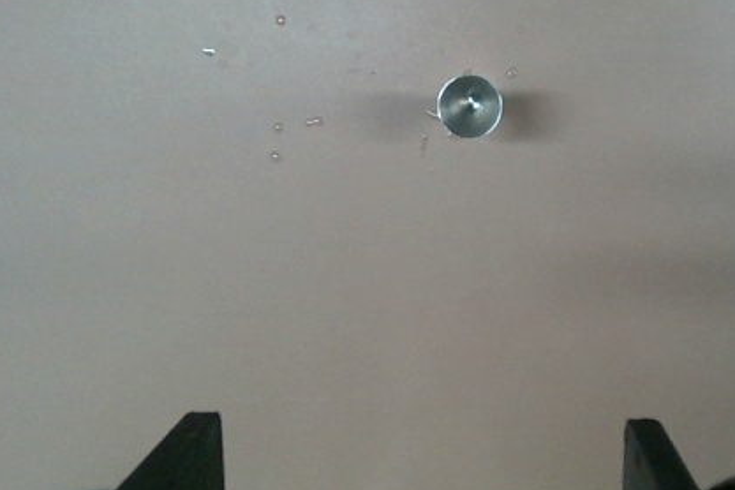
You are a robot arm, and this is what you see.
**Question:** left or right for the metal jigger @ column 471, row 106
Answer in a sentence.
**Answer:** With the gripper as reference, the metal jigger @ column 471, row 106 sits to the right.

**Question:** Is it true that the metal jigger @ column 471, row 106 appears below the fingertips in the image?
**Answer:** No.

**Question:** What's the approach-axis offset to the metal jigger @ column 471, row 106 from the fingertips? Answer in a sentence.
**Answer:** Along the gripper's pointing direction, the metal jigger @ column 471, row 106 lies ahead of the fingertips by 37.2cm.

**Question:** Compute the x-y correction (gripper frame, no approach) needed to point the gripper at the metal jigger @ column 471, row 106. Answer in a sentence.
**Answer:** Aligning the claw with the metal jigger @ column 471, row 106 in the gripper's frame takes 1.3cm to the right and 9.7cm up.

